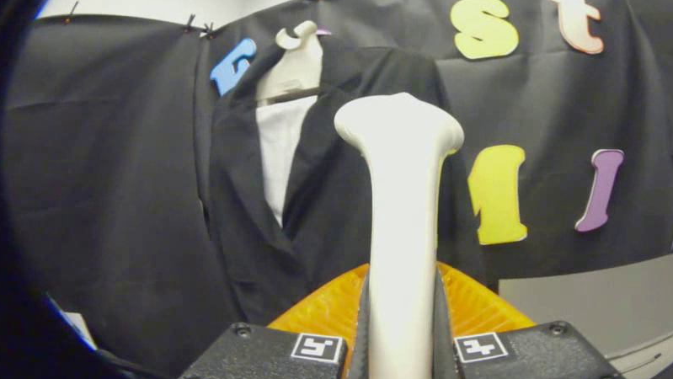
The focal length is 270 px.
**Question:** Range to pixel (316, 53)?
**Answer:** 36.3 centimetres

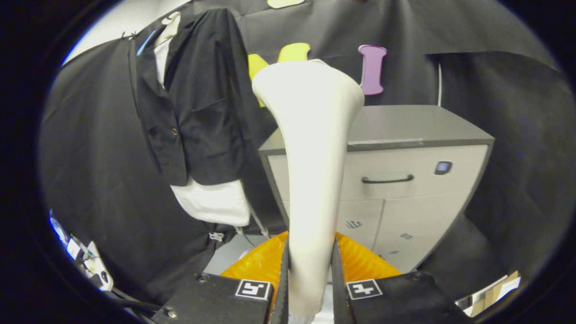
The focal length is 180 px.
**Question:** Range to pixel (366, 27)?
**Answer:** 40.5 centimetres

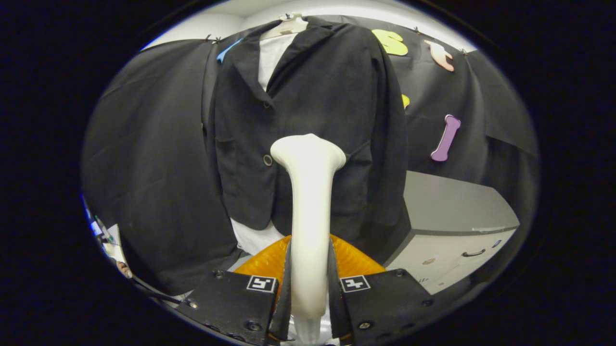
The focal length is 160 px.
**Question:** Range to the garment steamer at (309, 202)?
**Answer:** 12.8 centimetres

